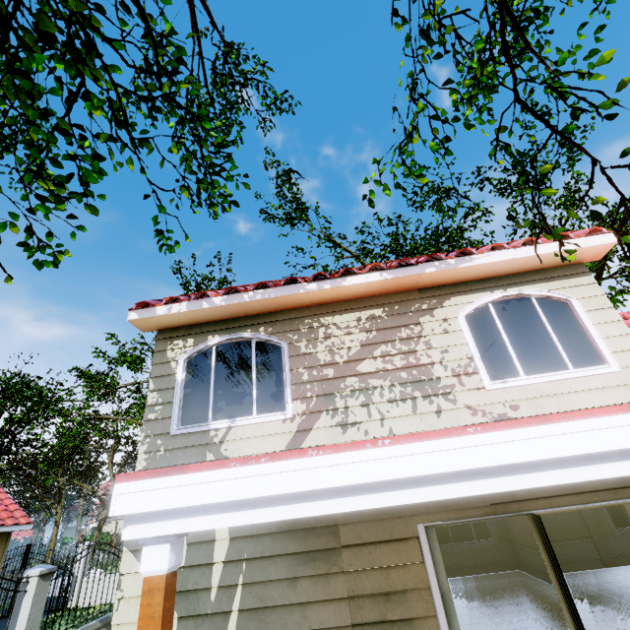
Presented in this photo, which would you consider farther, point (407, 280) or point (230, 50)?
point (230, 50)

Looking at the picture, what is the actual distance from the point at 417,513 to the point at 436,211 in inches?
674

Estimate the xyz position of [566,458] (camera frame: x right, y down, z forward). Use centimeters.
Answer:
(132, 75, 165)

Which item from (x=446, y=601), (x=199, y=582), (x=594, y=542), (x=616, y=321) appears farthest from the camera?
(x=594, y=542)

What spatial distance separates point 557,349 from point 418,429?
8.68 ft

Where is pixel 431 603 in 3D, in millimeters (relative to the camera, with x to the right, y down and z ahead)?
(1376, 3409, 3717)

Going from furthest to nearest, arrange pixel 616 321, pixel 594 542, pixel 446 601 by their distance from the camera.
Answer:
pixel 594 542, pixel 616 321, pixel 446 601

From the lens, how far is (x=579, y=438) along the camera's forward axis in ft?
5.25

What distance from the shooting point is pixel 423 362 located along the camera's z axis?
16.9ft

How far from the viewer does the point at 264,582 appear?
13.1 ft

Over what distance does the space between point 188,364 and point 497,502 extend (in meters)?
5.17

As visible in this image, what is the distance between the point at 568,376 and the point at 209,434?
5604 millimetres

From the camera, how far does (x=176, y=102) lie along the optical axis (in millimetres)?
3576

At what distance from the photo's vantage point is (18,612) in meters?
6.01

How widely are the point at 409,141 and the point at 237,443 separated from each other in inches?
194

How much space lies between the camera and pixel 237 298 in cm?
563

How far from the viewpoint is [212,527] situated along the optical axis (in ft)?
5.52

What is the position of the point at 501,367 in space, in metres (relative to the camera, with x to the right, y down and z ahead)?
(2.97, 0.84, 5.02)

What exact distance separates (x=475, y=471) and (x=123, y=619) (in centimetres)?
501

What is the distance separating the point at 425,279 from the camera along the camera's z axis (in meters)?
5.61

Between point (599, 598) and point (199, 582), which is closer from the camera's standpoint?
point (199, 582)

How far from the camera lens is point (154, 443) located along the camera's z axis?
502 cm

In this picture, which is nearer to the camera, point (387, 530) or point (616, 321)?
point (387, 530)
